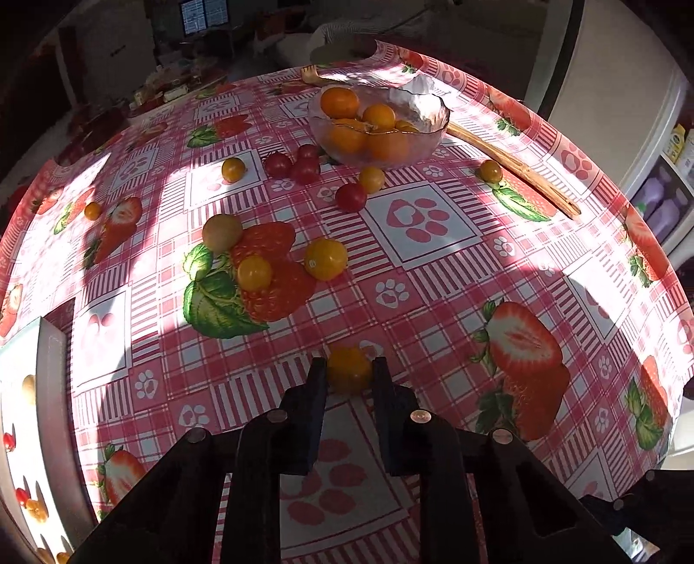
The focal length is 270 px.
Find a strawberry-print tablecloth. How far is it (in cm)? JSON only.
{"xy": [434, 304], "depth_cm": 14.8}
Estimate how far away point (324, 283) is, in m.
0.15
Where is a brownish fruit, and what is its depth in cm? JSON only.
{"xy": [222, 233], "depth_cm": 14.9}
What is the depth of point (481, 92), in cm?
26.7
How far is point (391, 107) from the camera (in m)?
0.23
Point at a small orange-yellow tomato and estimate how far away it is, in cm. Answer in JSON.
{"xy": [349, 373], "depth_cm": 11.0}
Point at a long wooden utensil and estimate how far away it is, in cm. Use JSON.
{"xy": [516, 167], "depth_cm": 21.5}
